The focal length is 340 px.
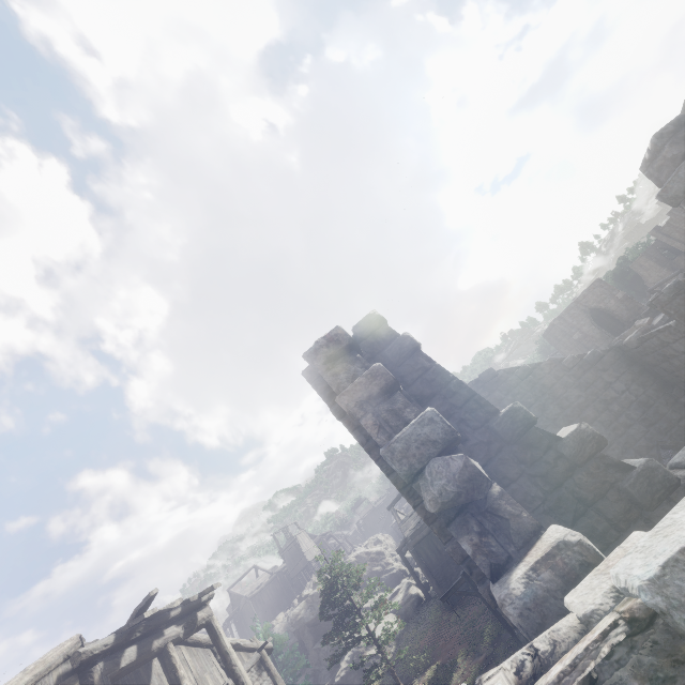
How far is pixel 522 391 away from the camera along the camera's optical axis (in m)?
14.7

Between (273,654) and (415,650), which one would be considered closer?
(415,650)

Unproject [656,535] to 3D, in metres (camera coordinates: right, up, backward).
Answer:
(1.11, -0.68, -1.21)

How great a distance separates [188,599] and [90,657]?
3341mm

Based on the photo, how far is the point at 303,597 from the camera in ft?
119

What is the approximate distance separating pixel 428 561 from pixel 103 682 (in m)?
24.9

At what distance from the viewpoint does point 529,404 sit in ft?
47.4

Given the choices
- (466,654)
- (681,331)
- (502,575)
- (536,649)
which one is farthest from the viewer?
(466,654)

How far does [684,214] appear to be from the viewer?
53.9 metres

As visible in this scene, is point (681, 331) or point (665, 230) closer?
point (681, 331)

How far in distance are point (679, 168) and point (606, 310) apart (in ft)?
95.1

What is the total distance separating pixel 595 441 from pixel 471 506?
3.85 m

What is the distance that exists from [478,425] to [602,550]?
7.88 ft

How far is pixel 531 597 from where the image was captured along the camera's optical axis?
7.59 feet

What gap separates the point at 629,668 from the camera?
39.2 inches

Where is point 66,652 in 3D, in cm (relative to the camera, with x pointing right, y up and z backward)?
(-637, -716, -792)

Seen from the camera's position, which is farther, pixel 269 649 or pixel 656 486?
pixel 269 649

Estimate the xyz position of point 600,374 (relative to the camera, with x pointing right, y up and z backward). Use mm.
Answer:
(10731, -1311, -14219)

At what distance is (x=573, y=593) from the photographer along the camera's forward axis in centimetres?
203

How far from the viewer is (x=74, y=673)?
7.84m

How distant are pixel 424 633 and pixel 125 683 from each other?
22673 millimetres

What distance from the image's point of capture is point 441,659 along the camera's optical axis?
2050 cm

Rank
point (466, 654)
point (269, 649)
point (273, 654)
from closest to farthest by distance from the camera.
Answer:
point (269, 649), point (466, 654), point (273, 654)
